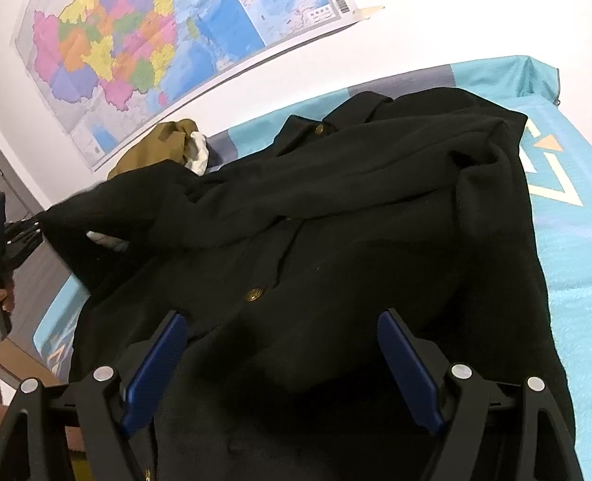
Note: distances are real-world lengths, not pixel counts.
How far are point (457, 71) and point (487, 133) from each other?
10.36 inches

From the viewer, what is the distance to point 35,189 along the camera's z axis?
3.636ft

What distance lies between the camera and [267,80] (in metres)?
0.45

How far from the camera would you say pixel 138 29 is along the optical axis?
0.41 metres

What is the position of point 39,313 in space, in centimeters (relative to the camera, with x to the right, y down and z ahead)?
(-132.8, 38.4, 102.6)

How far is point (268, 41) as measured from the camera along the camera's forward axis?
39.5cm

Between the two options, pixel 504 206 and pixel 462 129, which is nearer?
pixel 504 206

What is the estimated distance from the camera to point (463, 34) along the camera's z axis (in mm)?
284

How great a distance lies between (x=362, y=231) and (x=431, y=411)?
154mm

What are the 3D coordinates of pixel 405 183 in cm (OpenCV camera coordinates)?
(8.0, -4.1, 19.6)

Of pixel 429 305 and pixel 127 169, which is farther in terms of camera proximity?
pixel 127 169

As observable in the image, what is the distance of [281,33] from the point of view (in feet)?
1.24

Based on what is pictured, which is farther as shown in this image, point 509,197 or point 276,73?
point 276,73

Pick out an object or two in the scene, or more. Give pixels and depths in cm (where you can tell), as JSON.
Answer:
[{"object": "coloured map", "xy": [148, 28], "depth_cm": 40.6}, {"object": "large black coat", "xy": [350, 240]}, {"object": "olive garment", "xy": [157, 145], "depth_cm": 47.1}]

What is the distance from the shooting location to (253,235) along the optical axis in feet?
0.86

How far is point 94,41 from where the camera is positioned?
1.431 ft

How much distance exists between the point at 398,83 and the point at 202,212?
34.1cm

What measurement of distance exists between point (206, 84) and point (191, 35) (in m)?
0.11
